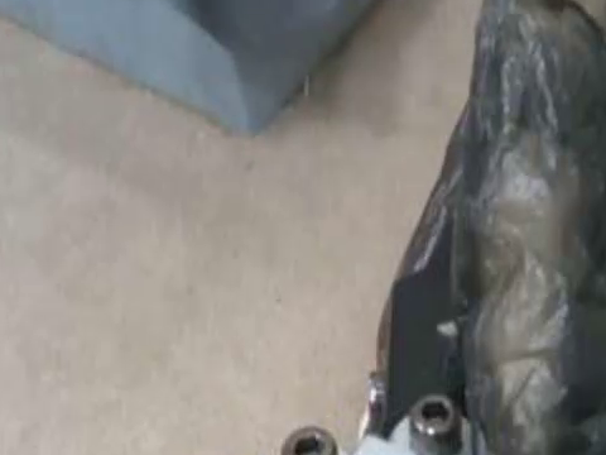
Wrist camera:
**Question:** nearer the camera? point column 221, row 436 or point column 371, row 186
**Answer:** point column 221, row 436

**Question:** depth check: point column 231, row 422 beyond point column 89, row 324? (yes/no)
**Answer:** no

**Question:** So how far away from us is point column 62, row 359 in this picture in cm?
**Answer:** 56.5 centimeters

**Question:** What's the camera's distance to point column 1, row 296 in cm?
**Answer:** 62.3 centimeters

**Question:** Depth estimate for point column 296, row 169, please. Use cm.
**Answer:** 64.7 centimeters

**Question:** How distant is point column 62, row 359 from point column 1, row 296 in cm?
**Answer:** 9.9 centimeters

